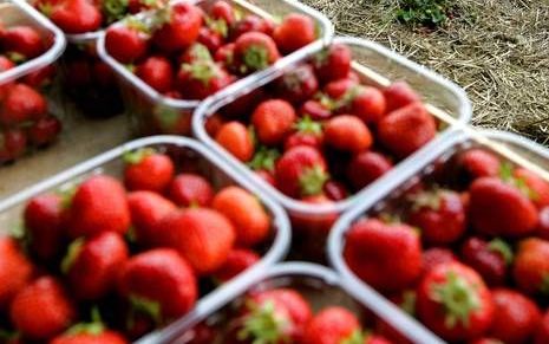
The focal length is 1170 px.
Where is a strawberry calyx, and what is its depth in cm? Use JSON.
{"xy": [456, 299], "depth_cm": 56.6}
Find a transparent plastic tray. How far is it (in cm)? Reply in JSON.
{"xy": [370, 75], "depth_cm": 73.8}
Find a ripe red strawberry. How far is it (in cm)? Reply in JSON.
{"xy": [159, 284], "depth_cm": 55.5}
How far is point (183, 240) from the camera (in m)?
0.58
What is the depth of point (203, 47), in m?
0.73
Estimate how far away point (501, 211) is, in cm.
62.1
